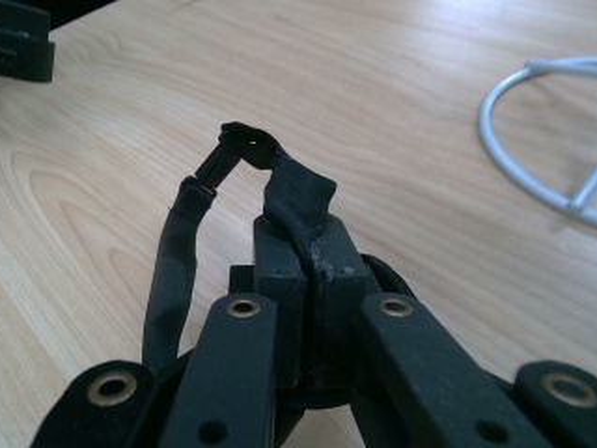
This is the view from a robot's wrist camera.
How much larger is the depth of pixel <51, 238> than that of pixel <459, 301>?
1 inch.
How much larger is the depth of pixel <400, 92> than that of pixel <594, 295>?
4 inches.
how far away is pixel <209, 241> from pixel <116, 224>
Straight line: 2 inches.
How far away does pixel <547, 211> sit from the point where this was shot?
Roughly 7 inches from the viewpoint.
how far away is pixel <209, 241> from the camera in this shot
Roughly 7 inches from the viewpoint.
